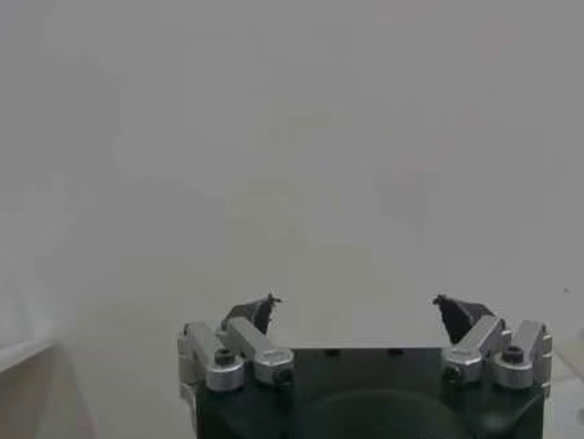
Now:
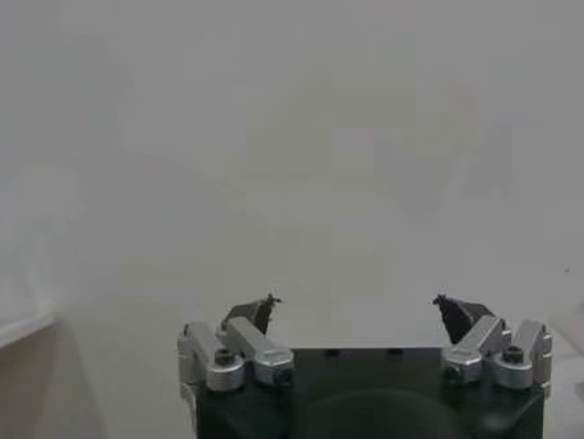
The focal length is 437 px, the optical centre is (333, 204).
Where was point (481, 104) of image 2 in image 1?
[478, 125]
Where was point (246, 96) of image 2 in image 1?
[246, 118]
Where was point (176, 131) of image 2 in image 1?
[176, 153]
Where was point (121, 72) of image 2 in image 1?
[121, 94]
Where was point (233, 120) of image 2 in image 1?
[233, 141]
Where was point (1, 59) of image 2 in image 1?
[2, 82]
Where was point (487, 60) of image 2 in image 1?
[484, 82]
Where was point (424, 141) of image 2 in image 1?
[422, 161]
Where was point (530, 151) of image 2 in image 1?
[527, 171]
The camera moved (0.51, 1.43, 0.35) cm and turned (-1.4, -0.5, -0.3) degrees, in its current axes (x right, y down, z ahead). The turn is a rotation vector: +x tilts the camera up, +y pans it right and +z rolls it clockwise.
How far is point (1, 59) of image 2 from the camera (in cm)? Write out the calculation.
Match in image 1: (2, 82)
Lens distortion: small
Corrected for the turn = (2, 82) rotated by (1.4, 0.5, 0.3) degrees = (6, 70)
Disparity in y = 70 − 59 = 11 px
Pixels from centre = 70 − 204 = -134 px
Depth = (focal length × move down − pixels from centre × move ahead) ÷ disparity = (437 × 1.43 − (-134) × 0.35) ÷ 11 = (624.91 − (-46.9)) ÷ 11 = 671.81 ÷ 11 = 61.1 cm
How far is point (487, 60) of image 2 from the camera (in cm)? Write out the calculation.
Match in image 1: (484, 82)
Lens distortion: small
Corrected for the turn = (484, 82) rotated by (1.4, 0.5, 0.3) degrees = (490, 71)
Disparity in y = 71 − 60 = 11 px
Pixels from centre = 71 − 204 = -133 px
Depth = (focal length × move down − pixels from centre × move ahead) ÷ disparity = (437 × 1.43 − (-133) × 0.35) ÷ 11 = (624.91 − (-46.55)) ÷ 11 = 671.46 ÷ 11 = 61.0 cm
